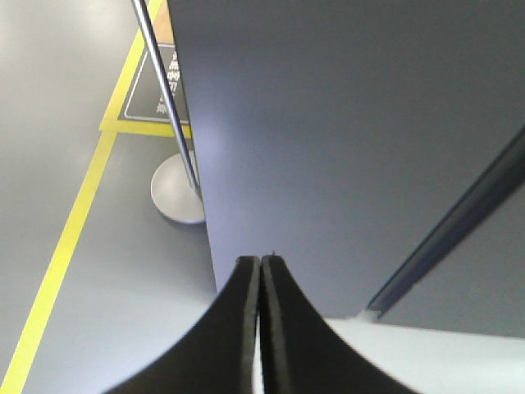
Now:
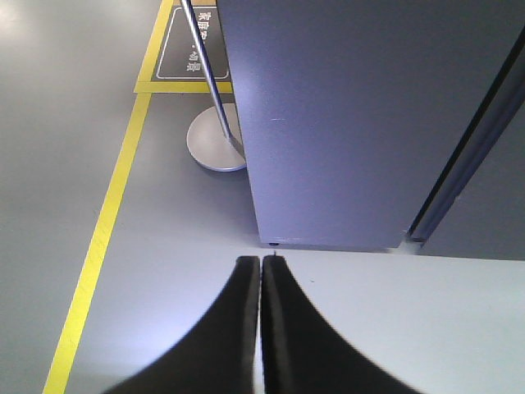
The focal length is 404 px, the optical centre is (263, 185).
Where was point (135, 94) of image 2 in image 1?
[100, 132]
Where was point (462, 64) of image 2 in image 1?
[424, 185]
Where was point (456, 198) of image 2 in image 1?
[413, 283]
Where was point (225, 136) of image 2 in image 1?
[191, 186]
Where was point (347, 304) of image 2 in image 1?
hidden
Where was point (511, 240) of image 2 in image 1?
[462, 319]
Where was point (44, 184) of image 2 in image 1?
out of view
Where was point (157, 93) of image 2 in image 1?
[123, 134]
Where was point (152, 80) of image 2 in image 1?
[119, 118]
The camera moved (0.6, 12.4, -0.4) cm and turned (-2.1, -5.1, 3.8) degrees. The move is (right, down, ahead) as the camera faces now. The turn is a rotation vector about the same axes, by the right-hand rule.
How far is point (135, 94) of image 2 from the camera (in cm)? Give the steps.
Same point in image 1: (100, 132)
Lens distortion: small
With the camera's turn undone = (100, 132) rotated by (2.1, 5.1, -3.8) degrees = (136, 128)
Parallax in y = 128 - 94 = 34 px
Pixels from centre = 128 - 185 = -57 px
Depth = (focal length * move down - pixels from centre * move ahead) / parallax = (404 * 12.4 - (-57) * (-0.4)) / 34 = (5009.6 - 22.8) / 34 = 4986.8 / 34 = 146.7 cm
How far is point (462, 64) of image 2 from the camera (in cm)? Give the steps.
Same point in image 1: (424, 185)
Lens distortion: small
With the camera's turn undone = (424, 185) rotated by (2.1, 5.1, -3.8) degrees = (467, 158)
Parallax in y = 158 - 64 = 94 px
Pixels from centre = 158 - 185 = -27 px
Depth = (focal length * move down - pixels from centre * move ahead) / parallax = (404 * 12.4 - (-27) * (-0.4)) / 94 = (5009.6 - 10.8) / 94 = 4998.8 / 94 = 53.2 cm
